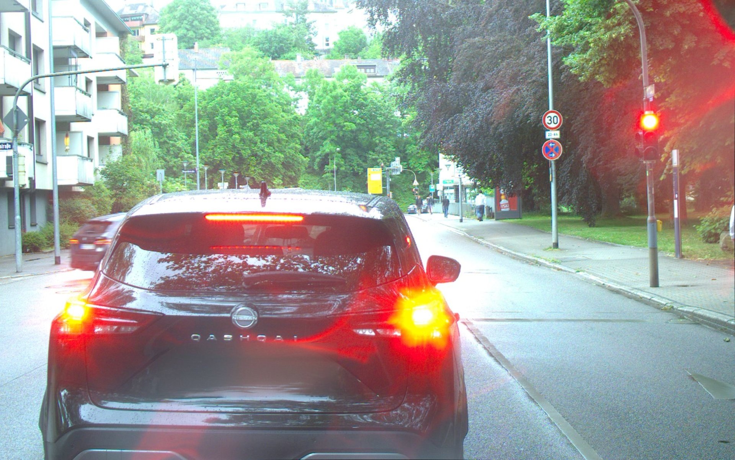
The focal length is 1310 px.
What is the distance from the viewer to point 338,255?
17.1 feet

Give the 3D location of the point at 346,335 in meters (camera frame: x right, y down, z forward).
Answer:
(-0.07, 0.42, 5.07)

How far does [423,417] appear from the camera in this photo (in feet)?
16.7

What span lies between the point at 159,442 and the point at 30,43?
44044 millimetres

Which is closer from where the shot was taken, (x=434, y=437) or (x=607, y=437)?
(x=434, y=437)

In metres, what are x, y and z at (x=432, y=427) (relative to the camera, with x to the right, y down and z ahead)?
(0.26, 0.79, 5.13)

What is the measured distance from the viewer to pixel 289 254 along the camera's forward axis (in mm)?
5203

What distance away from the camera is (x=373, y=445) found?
510 centimetres

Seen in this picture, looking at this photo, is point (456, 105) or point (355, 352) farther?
point (456, 105)

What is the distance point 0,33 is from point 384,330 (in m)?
40.7

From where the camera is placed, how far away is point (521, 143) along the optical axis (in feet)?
188

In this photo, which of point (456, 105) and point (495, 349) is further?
point (456, 105)

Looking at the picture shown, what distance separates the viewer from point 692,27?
32350 millimetres

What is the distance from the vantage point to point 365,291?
5.15 metres

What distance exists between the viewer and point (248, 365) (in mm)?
5149

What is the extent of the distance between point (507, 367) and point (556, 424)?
341 centimetres

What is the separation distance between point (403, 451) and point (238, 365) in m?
0.73

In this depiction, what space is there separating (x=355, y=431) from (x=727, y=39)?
29.5m

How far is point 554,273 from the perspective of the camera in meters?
28.9

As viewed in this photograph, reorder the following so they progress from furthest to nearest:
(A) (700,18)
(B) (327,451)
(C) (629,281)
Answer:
(A) (700,18), (C) (629,281), (B) (327,451)

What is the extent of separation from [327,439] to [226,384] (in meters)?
0.45

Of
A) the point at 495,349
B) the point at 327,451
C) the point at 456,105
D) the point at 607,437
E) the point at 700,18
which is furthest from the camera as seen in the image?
the point at 456,105

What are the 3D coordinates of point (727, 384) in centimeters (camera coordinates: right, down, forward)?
(320, 139, 1157)
